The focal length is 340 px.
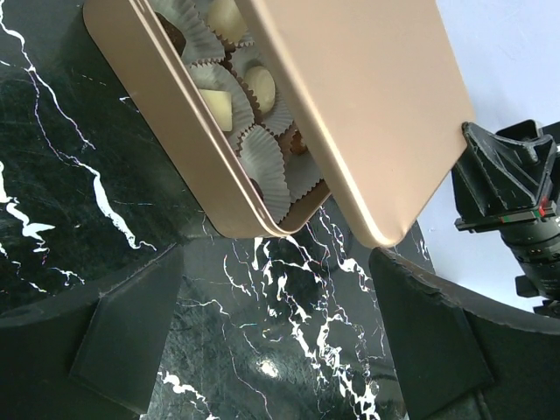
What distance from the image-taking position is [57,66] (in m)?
0.186

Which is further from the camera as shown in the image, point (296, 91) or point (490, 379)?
point (296, 91)

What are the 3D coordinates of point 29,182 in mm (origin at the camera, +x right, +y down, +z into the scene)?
(-129, -16, 173)

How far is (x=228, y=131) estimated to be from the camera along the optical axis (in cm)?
24.1

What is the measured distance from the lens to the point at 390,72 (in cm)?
20.3

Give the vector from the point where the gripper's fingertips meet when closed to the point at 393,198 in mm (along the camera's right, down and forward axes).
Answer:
(64, -28, 41)

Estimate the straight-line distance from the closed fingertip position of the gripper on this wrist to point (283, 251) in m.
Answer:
0.151

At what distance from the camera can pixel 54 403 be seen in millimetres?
69

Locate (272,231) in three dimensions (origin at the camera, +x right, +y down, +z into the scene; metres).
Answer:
(-0.005, 0.011, 0.214)

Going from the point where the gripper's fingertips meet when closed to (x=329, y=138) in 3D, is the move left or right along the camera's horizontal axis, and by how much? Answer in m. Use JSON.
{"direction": "right", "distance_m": 0.025}

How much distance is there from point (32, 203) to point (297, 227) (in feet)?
0.494

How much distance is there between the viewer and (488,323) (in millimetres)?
69

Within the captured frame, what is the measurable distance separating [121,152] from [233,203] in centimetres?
7.5

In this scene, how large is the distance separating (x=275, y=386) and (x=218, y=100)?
0.752ft

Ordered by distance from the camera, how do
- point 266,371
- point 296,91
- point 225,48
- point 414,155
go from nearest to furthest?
point 296,91
point 414,155
point 225,48
point 266,371

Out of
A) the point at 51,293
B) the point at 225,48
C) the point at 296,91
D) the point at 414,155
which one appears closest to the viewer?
the point at 296,91

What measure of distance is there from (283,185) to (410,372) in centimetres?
16.9

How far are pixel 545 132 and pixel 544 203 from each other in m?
0.121

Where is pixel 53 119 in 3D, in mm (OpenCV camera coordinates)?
(-123, -51, 183)

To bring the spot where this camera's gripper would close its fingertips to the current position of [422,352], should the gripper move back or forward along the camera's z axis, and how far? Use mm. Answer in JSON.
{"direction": "back", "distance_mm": 52}

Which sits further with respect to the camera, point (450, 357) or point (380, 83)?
point (380, 83)

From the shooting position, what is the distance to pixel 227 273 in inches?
10.12

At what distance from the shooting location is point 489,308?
0.081m

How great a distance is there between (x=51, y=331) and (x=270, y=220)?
0.151m

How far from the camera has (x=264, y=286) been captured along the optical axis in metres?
0.282

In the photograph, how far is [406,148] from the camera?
205mm

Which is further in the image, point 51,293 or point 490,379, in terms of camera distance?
point 51,293
